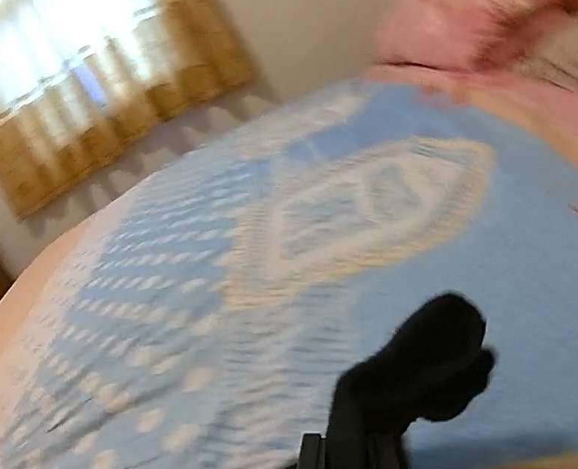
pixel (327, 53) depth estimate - 2.17 metres
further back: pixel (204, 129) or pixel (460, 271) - pixel (204, 129)
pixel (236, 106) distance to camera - 2.28 metres
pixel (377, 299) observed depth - 0.36 metres
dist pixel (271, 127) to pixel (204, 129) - 1.17 metres
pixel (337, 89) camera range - 1.29 metres
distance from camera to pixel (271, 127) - 1.25 metres
